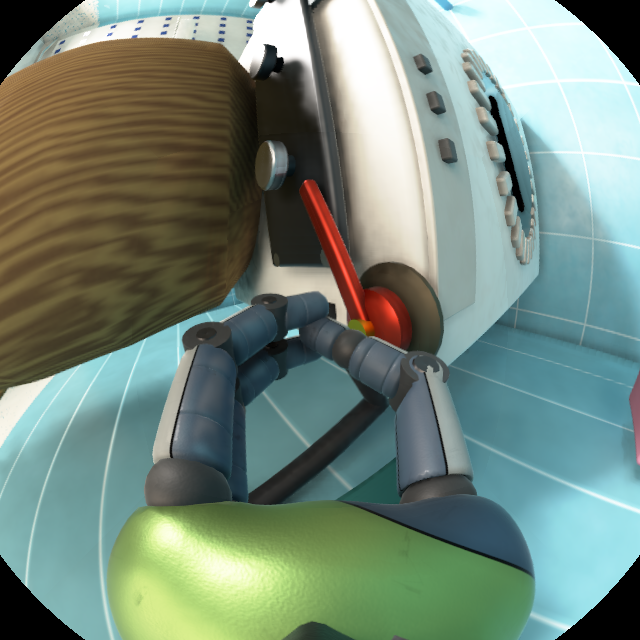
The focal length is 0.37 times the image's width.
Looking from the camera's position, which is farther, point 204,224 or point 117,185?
point 204,224

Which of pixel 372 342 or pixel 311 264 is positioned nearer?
pixel 372 342

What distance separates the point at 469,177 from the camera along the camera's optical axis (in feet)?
0.52

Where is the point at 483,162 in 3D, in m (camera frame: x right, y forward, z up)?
(0.192, 0.191, 0.185)

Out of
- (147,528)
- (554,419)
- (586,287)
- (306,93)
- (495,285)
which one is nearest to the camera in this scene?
(147,528)

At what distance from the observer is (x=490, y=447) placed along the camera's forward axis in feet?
1.01

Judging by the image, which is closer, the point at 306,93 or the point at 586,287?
the point at 306,93

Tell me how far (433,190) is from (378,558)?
6.83 inches

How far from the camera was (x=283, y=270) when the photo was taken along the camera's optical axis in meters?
0.33

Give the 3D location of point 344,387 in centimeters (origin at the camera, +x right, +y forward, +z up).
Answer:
(6.1, 57.7, -16.8)

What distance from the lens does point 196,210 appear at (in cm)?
23.8

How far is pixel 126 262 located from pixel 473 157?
0.41 meters

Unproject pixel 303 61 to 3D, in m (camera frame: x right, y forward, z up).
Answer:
(-0.016, 0.135, 0.253)

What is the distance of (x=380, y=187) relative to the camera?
0.16 m

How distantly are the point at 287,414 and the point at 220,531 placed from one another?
51.1 cm

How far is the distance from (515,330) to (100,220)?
3.763ft

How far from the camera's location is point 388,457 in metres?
0.35

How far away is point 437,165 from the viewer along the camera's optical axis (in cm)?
12.9

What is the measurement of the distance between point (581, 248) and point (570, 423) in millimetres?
600

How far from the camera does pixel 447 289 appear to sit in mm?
157

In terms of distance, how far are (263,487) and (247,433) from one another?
0.18 m

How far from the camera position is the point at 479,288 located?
0.21m

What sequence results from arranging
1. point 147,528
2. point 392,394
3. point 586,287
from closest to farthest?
point 147,528 < point 392,394 < point 586,287
